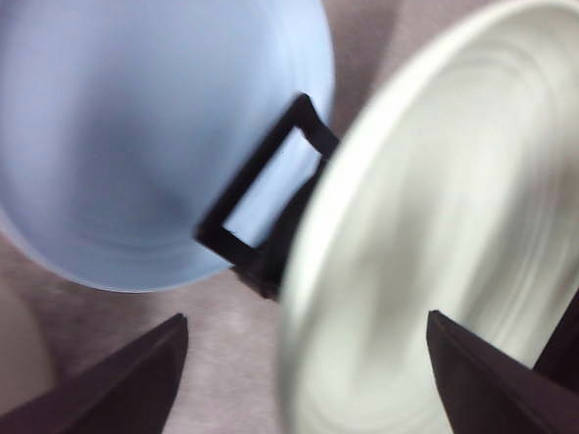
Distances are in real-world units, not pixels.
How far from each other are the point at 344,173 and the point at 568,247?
160 mm

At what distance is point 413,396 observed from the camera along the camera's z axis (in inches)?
7.65

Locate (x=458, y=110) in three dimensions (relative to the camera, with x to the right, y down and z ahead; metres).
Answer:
(0.059, -0.037, 0.154)

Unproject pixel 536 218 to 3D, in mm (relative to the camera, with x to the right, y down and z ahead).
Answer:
(121, 1, 214)

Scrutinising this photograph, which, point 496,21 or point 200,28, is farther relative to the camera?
point 200,28

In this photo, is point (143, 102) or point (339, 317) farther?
point (143, 102)

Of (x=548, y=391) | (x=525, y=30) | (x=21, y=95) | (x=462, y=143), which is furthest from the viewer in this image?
(x=21, y=95)

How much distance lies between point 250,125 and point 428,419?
0.628 feet

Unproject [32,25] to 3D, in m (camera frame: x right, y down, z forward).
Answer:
(-0.106, -0.079, 0.188)

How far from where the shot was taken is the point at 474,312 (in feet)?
0.696

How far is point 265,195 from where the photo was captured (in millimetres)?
300

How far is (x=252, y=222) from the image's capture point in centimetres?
29.3

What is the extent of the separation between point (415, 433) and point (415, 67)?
6.31 inches

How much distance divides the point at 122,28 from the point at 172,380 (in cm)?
17.4

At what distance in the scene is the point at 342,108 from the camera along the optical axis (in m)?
0.338

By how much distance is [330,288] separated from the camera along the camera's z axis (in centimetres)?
12.9

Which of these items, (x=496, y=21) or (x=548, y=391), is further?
(x=496, y=21)

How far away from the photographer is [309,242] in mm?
110

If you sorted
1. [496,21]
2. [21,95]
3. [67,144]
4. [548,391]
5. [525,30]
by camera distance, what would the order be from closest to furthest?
[548,391] → [496,21] → [525,30] → [21,95] → [67,144]

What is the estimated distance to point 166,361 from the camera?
108 mm

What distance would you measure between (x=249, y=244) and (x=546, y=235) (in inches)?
6.54

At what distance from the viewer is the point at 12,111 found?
7.61 inches

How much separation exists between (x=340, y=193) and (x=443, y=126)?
67 mm
